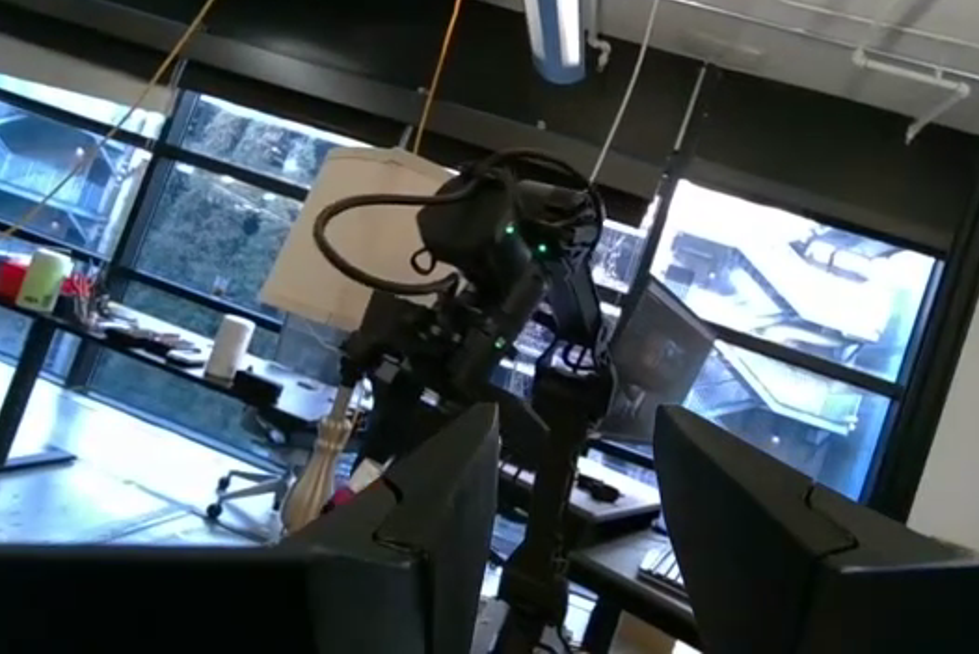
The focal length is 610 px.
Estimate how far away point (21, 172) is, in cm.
401.7
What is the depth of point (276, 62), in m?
3.75
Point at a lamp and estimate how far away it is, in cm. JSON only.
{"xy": [561, 49], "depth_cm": 235.7}
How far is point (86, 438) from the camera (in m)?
3.20
